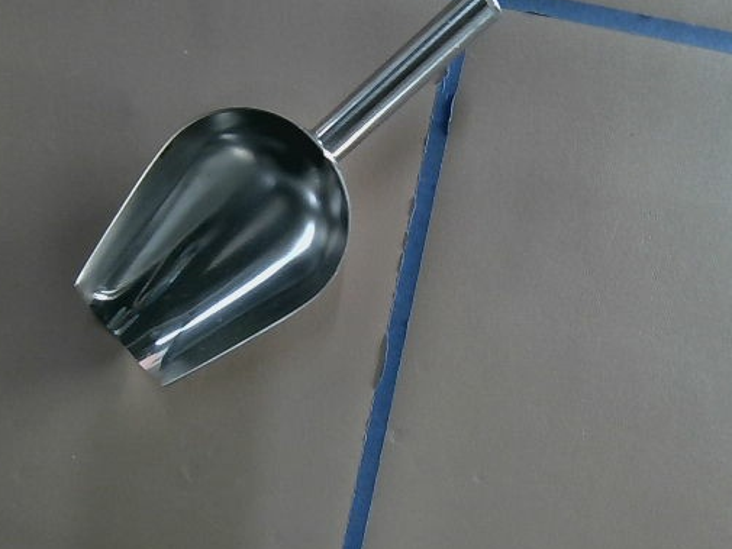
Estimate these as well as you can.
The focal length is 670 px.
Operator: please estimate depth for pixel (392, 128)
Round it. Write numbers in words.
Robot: Thirty-four centimetres.
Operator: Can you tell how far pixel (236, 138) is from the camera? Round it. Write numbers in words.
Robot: Thirty-one centimetres.
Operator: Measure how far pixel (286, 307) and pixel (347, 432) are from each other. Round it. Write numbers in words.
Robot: Eight centimetres.
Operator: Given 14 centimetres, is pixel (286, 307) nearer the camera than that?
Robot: No.
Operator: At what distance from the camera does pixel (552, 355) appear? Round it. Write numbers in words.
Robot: Thirty-five centimetres.
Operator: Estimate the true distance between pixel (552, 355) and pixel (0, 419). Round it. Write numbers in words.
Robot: Twenty-nine centimetres.
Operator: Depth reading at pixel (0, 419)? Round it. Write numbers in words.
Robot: Thirty-five centimetres.
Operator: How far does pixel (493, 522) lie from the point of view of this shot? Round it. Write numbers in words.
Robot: Thirty-five centimetres.
